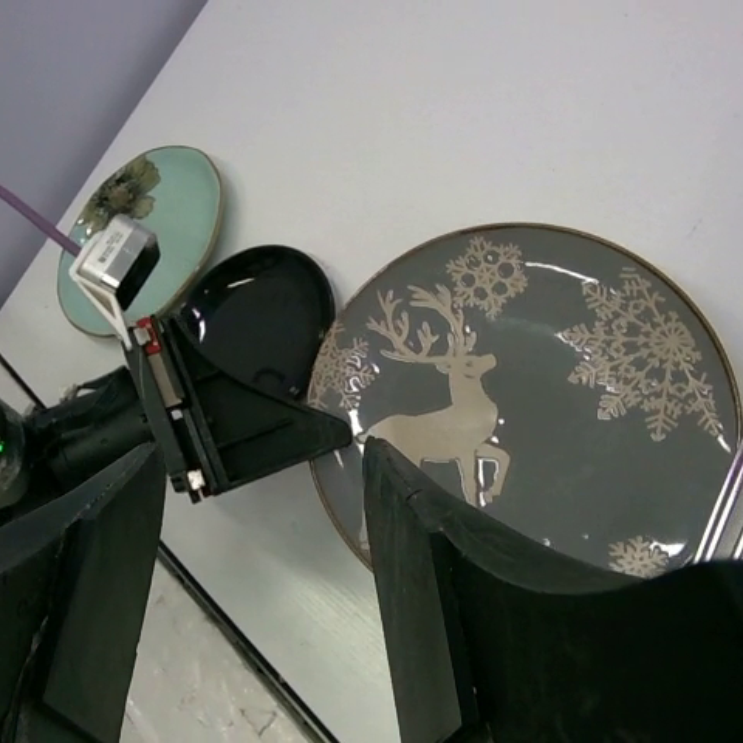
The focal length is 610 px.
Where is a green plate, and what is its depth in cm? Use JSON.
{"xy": [169, 189], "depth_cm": 57.9}
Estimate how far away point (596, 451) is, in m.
0.312
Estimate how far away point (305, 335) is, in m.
0.437
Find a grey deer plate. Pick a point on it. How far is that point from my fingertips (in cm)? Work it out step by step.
Where the fingertips would meet: pixel (263, 455), depth ≈ 14.9 cm
Grey deer plate: pixel (527, 359), depth ≈ 34.1 cm
Forward = object depth - fingertip depth = 34.1 - 14.9 = 19.2 cm
Right of the fingertips ≈ 14.1 cm
Down from the fingertips ≈ -2.8 cm
Distance = √(forward² + right² + down²) = √(19.2² + 14.1² + (-2.8)²) = 24.0 cm
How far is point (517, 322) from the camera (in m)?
0.345
